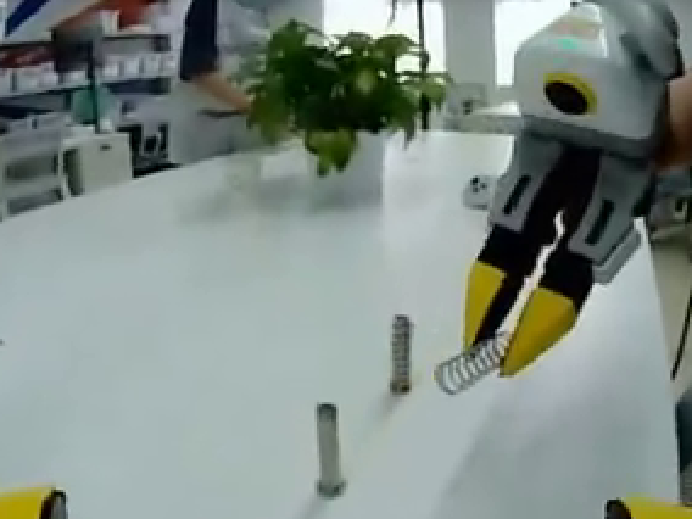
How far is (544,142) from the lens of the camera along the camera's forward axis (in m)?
0.260

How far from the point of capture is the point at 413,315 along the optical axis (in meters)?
0.480

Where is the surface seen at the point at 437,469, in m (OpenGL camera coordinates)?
(0.053, -0.123, -0.282)

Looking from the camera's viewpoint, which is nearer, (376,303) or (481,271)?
(481,271)

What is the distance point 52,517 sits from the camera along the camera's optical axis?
0.285 feet

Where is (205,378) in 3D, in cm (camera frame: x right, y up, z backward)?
(-11.0, -9.3, -38.7)

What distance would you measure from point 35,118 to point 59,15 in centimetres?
112.0

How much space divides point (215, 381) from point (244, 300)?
0.490 feet

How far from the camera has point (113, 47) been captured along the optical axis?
4660mm

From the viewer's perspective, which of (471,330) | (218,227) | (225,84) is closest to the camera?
(471,330)

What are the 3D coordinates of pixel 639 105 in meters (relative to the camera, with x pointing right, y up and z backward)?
(0.132, 0.070, -0.199)

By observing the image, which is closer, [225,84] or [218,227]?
[218,227]

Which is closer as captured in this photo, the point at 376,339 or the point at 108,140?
the point at 376,339

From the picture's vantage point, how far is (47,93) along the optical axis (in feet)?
14.225

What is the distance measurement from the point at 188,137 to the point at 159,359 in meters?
1.353

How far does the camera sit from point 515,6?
15.385 feet

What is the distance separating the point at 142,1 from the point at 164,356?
18.850 feet

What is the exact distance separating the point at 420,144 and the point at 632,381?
4.455ft

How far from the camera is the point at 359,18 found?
17.153 ft

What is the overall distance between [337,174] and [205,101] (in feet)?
2.815

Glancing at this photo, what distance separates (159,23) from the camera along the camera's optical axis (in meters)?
5.089

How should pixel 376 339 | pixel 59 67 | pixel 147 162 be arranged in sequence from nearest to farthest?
pixel 376 339
pixel 59 67
pixel 147 162

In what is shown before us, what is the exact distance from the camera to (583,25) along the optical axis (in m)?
0.202
